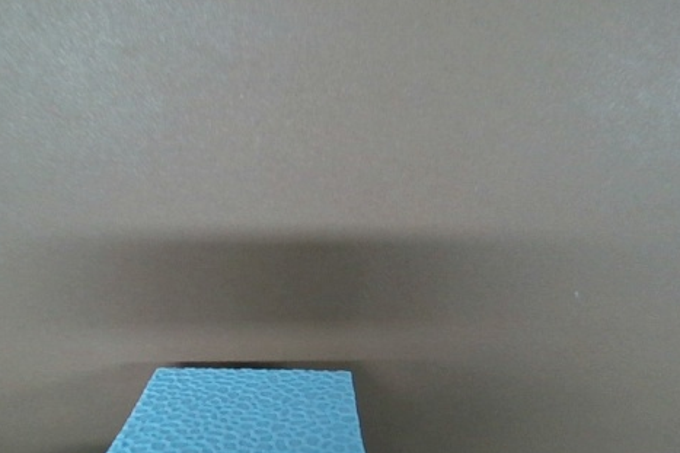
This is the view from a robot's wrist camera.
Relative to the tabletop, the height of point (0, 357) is 0 millimetres.
